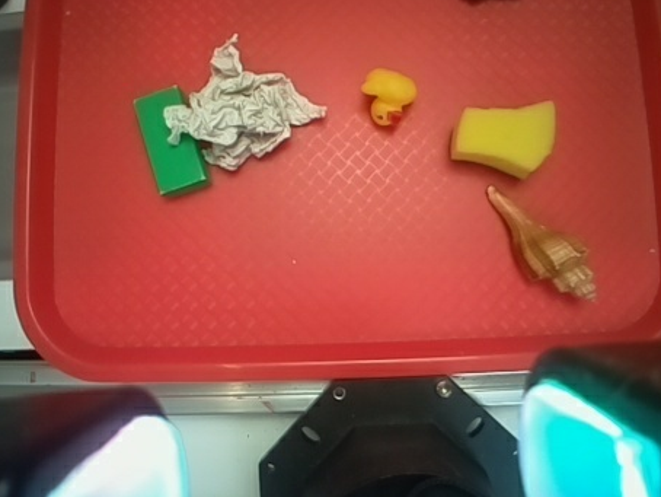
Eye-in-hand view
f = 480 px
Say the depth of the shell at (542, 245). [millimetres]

286

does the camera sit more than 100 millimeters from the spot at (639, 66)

yes

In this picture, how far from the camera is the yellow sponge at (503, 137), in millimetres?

290

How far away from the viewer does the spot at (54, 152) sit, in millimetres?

314

